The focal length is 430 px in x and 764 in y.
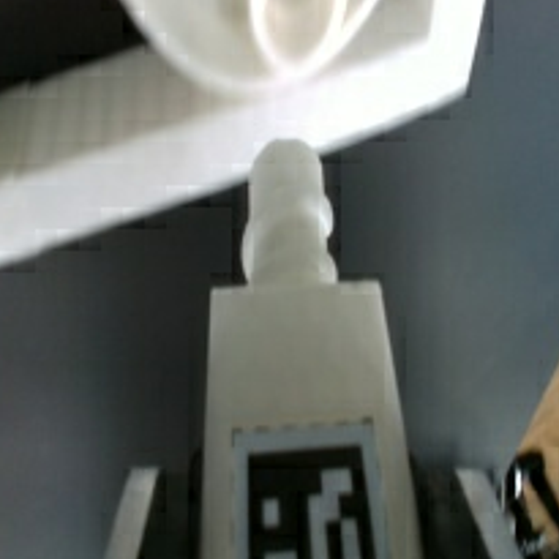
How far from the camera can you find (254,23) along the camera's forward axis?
14.3 cm

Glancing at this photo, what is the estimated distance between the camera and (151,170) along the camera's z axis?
16.2 centimetres

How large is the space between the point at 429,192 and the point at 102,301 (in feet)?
0.604

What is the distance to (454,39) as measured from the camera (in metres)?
0.157

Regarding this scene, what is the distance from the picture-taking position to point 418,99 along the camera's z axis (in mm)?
168

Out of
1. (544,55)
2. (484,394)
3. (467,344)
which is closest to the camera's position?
(544,55)

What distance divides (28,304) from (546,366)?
0.387m

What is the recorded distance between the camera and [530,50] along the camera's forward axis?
20.6cm

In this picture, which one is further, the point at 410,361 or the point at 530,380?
the point at 530,380

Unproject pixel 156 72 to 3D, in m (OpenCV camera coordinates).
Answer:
(-0.048, -0.045, 0.167)

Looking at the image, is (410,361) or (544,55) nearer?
(544,55)

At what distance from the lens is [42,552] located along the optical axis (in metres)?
0.372

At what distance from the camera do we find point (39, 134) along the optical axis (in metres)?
0.163

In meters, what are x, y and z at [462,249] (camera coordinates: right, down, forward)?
(0.114, -0.011, 0.270)

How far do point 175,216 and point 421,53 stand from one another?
123 millimetres

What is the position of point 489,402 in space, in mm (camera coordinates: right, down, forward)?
(185, 61, 382)

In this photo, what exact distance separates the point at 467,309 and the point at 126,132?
0.242 m

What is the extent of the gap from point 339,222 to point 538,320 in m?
0.189

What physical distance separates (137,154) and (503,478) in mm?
468

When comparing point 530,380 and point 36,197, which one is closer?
point 36,197

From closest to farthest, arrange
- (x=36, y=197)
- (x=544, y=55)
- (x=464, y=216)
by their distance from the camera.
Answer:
(x=36, y=197), (x=544, y=55), (x=464, y=216)

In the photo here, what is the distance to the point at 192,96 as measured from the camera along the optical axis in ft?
0.526

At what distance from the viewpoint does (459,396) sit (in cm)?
36.6
